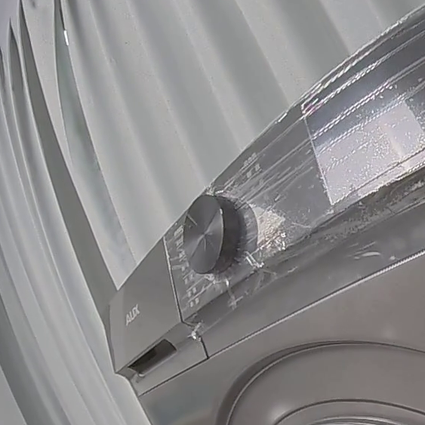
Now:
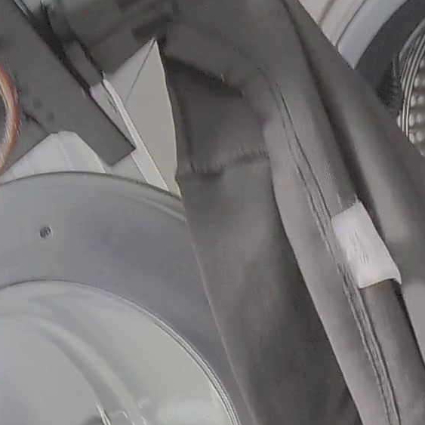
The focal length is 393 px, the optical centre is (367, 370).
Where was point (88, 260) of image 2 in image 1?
out of view
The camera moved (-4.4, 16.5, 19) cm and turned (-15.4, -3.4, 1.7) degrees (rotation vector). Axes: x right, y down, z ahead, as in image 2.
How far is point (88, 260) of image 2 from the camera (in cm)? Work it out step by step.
In image 1: out of view, so can't triangulate
Depth by eye ≈ 23.5 cm
